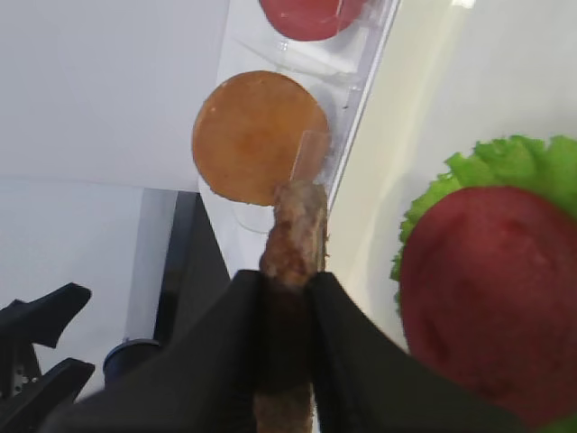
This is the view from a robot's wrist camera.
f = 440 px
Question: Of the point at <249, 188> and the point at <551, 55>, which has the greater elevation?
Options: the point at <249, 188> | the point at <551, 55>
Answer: the point at <249, 188>

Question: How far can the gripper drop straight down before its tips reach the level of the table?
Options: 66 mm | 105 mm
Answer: 105 mm

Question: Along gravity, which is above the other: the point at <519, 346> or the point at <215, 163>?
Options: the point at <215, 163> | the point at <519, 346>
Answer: the point at <215, 163>

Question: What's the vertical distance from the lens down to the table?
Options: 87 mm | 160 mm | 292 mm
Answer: 160 mm

